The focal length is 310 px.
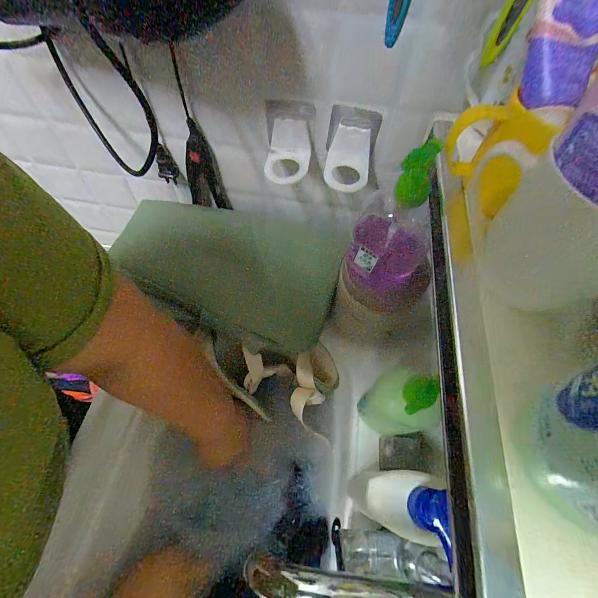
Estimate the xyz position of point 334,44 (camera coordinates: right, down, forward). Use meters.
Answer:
(0.036, -0.258, 0.313)

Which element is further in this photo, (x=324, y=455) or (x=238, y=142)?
(x=324, y=455)

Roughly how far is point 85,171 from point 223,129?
0.835 feet

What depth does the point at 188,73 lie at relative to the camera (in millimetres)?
337

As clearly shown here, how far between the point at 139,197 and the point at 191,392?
1.092ft

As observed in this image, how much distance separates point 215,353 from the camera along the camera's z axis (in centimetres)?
44.5

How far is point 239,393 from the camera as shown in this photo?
0.460 meters

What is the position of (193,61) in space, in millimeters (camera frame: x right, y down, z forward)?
(-109, -245, 319)

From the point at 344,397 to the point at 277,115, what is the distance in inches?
16.02

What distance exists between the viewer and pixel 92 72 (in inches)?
13.56

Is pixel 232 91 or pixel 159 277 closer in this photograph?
pixel 232 91

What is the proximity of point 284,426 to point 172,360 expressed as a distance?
0.625 ft

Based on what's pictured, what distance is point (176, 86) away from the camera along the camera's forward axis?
345mm

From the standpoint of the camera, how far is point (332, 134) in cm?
35.9

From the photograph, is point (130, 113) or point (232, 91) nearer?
point (232, 91)

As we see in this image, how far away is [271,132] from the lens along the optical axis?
378mm

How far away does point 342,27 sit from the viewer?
0.283 meters

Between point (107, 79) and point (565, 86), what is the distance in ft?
1.405

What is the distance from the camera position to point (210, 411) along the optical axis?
0.453m

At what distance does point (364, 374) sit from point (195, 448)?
0.273m

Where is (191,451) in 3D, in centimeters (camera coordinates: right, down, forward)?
(-15.2, 21.6, 43.9)
